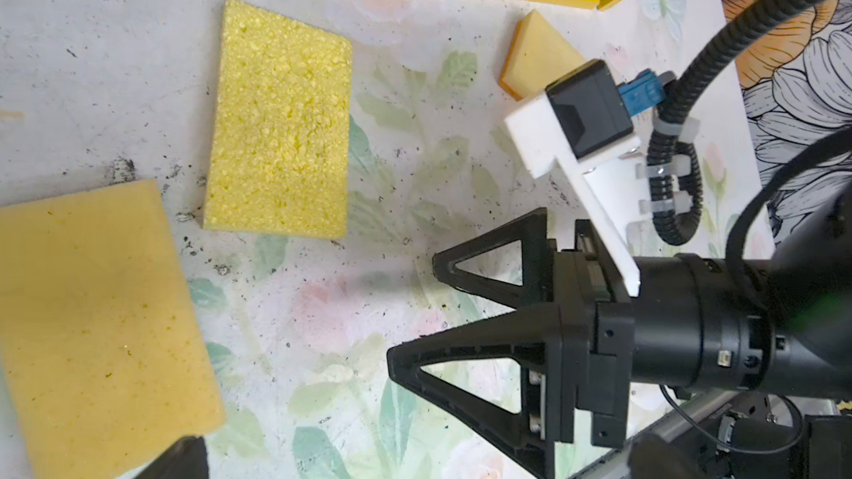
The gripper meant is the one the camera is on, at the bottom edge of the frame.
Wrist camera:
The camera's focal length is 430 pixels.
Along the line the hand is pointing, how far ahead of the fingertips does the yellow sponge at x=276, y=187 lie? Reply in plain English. Estimated 16.1 cm.
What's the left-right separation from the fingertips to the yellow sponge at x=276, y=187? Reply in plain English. My estimate is 7.8 cm to the left.
